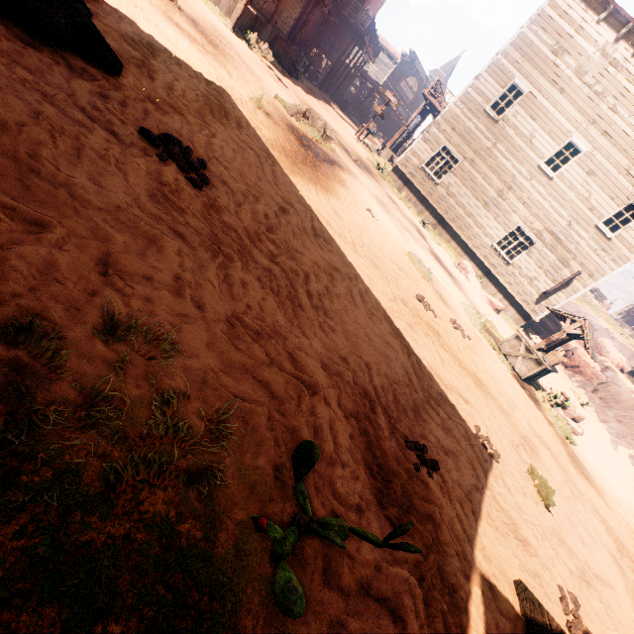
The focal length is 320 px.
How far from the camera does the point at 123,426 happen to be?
4.59 ft

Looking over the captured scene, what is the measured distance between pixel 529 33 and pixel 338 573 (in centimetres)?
2228

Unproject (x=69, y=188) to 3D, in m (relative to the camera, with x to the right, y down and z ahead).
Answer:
(-1.56, -0.81, 2.00)

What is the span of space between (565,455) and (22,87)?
10669 millimetres

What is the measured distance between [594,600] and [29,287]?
6574 millimetres

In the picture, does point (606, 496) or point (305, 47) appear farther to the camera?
point (305, 47)

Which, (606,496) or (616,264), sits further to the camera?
(616,264)

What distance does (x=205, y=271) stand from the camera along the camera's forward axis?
2.41 m

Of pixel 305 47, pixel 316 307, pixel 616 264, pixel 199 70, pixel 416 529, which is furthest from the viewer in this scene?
pixel 305 47

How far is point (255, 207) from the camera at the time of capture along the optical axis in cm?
430

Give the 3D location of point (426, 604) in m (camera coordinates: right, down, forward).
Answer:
(0.69, 1.82, 2.01)

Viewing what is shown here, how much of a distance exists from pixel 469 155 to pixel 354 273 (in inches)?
639

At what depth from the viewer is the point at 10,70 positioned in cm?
239

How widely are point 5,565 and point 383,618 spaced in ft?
5.71

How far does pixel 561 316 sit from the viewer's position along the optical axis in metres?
9.94

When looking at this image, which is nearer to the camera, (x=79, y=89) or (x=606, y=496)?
(x=79, y=89)

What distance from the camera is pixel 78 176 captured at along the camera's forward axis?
211cm

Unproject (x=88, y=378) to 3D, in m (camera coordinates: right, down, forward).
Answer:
(-1.03, 0.28, 1.43)

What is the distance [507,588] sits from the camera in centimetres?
294

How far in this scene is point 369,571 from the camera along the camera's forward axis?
1.81 meters

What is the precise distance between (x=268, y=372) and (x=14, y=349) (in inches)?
51.5

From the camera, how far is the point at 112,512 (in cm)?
121

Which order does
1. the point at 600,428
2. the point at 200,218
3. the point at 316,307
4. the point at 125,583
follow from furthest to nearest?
1. the point at 600,428
2. the point at 316,307
3. the point at 200,218
4. the point at 125,583
